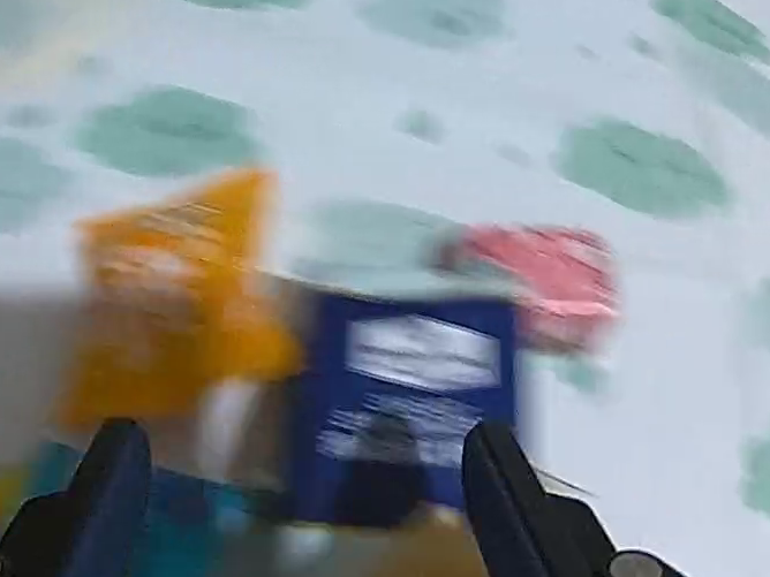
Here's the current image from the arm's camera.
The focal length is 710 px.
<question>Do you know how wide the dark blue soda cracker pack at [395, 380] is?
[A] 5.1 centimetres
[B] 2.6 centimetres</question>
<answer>[A]</answer>
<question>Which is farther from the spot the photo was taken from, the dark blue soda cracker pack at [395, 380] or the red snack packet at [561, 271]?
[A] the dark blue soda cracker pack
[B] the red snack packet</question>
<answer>[B]</answer>
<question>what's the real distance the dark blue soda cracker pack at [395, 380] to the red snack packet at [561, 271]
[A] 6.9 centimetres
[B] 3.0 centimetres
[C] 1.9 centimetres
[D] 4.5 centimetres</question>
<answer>[A]</answer>
